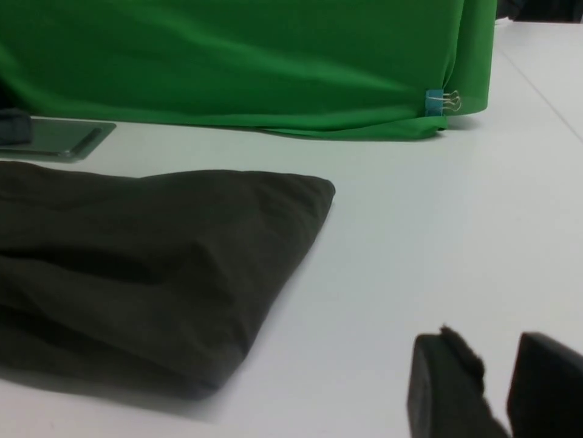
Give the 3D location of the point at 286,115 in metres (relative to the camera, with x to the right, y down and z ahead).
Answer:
(-0.006, -0.126, 0.675)

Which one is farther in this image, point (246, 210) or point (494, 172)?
point (494, 172)

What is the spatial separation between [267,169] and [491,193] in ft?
0.739

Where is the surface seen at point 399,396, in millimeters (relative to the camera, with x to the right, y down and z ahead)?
(63, 104, 324)

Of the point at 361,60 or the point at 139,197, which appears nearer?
the point at 139,197

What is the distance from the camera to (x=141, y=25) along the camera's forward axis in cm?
63.6

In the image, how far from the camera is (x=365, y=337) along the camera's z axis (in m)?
0.366

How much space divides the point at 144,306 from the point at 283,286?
104 mm

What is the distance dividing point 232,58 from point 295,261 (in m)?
0.327

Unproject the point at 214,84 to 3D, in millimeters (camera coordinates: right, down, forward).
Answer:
(-93, -161, 665)

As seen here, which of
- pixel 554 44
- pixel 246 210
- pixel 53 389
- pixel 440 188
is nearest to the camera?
pixel 53 389

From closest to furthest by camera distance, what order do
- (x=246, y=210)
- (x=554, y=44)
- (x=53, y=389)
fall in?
(x=53, y=389), (x=246, y=210), (x=554, y=44)

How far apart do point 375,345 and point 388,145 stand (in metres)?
0.334

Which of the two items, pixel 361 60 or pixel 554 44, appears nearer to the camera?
pixel 361 60

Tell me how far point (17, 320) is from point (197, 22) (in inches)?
16.48

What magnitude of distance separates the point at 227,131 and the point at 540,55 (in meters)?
0.625

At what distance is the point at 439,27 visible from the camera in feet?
1.998

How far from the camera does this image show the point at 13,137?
0.629m

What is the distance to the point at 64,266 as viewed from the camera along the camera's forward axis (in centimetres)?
34.1

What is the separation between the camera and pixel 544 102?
773mm

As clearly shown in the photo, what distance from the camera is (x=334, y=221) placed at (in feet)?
1.623

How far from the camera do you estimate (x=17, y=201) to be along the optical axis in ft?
1.649

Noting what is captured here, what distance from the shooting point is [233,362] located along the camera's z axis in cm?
32.2
